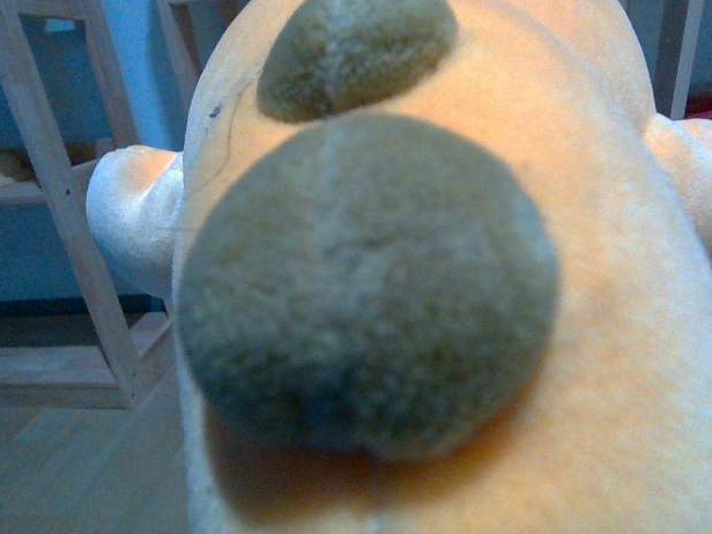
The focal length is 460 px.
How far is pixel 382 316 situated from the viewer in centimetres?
5.5

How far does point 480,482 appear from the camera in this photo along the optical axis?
0.056 meters

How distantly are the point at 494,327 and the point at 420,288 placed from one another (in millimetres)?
10

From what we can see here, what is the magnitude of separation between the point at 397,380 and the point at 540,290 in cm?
2.1

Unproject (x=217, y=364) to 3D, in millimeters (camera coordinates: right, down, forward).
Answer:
(-17, 12, 57)

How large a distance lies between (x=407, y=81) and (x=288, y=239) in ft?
0.092

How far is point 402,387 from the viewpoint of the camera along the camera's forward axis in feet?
0.179

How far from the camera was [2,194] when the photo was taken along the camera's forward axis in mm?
858

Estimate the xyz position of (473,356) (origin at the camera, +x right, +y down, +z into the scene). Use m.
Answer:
(0.014, 0.011, 0.055)

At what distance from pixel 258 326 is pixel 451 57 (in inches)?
1.83

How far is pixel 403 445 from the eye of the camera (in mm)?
56

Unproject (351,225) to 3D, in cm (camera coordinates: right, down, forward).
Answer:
(0.0, -0.5, 5.6)

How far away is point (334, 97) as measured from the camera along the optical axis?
0.064m

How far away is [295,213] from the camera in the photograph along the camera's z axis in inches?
2.28

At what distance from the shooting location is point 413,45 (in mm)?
62

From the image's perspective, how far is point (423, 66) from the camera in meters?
0.063

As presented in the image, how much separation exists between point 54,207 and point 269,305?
93.7 cm
